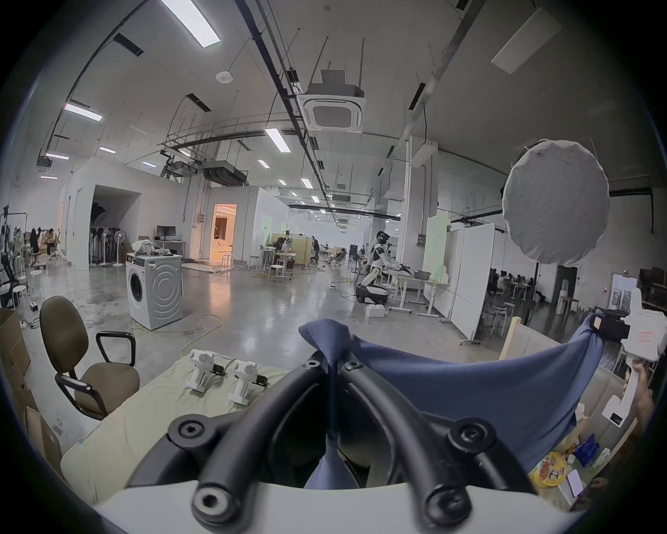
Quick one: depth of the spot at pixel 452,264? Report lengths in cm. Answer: Approximately 348.8 centimeters.
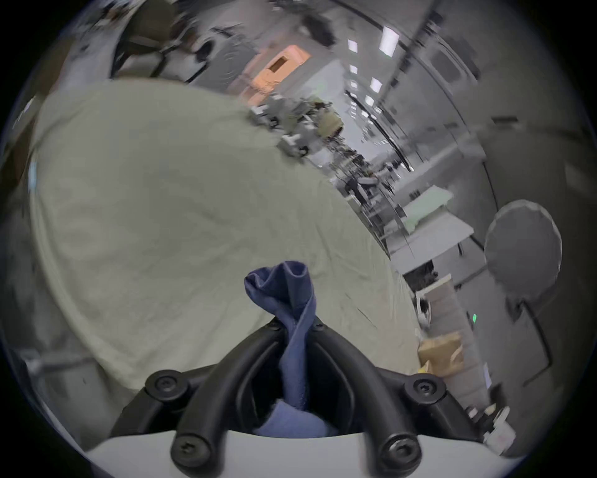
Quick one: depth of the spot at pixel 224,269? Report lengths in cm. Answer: Approximately 27.0 centimeters.
